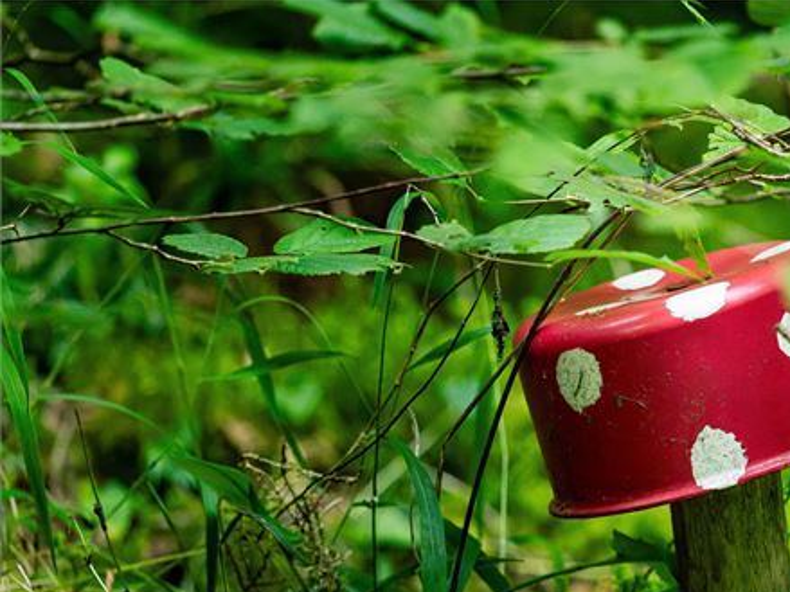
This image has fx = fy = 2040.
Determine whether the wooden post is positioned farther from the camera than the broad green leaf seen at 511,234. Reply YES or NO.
YES
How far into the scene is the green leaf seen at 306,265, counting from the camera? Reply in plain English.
The range from the camera to the green leaf seen at 306,265 is 110.6 centimetres.
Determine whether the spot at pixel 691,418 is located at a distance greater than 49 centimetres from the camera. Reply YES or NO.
YES
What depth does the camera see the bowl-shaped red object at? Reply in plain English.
From the viewpoint of this photo, the bowl-shaped red object is 115.3 centimetres away.
